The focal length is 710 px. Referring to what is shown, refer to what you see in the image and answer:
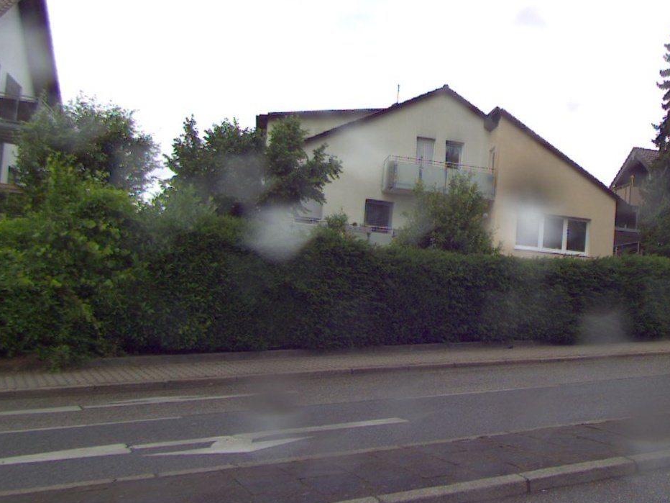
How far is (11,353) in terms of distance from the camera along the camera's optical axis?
1276cm

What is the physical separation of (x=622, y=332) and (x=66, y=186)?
14.4 metres

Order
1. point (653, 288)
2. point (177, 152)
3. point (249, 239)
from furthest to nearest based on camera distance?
point (177, 152), point (653, 288), point (249, 239)

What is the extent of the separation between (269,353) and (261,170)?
1188cm

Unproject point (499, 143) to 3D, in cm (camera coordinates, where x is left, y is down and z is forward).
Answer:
(-670, -421, 2834)

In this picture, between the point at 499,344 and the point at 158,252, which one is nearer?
the point at 158,252

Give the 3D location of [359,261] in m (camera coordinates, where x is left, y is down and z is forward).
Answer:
(-0.55, 0.21, 15.54)

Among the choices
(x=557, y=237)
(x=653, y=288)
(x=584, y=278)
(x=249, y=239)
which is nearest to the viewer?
(x=249, y=239)

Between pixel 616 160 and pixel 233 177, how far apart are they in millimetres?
29982

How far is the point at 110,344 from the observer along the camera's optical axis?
1344 centimetres

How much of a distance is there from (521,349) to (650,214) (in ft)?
62.4

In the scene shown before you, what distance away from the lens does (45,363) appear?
12.8 m

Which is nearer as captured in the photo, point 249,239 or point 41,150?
point 249,239

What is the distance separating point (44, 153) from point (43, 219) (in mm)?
1386

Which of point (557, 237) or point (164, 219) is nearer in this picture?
point (164, 219)

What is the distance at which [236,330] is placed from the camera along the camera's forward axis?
14.4m

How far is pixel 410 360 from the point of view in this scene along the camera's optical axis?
45.3 feet

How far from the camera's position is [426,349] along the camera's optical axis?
1555 cm

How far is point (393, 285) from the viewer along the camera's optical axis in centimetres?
1573

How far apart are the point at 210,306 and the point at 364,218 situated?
20.0 meters

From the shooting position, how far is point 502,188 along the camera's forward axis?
92.6ft

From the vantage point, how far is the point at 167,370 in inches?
480

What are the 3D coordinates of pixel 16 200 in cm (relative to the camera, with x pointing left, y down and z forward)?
(695, -107, 1659)
